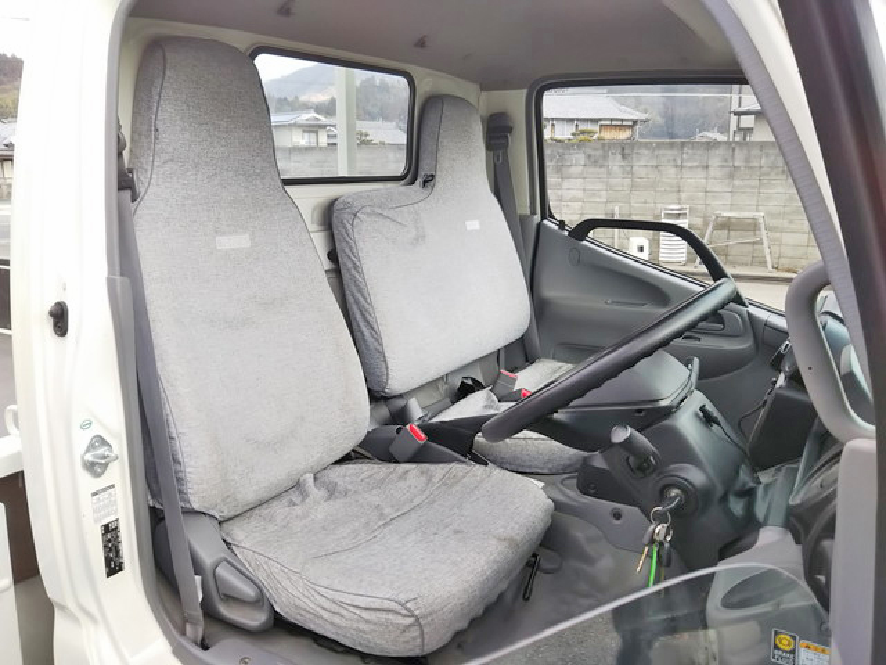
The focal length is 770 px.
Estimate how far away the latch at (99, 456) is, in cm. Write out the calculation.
Endpoints: (110, 443), (85, 470)
Actual size ≈ 5.7 cm
Size in pixels = sqrt((110 - 85)^2 + (470 - 443)^2) = 37 px
Depth = focal length * actual size / size in pixels = 770 * 5.7 / 37 = 118.6 cm
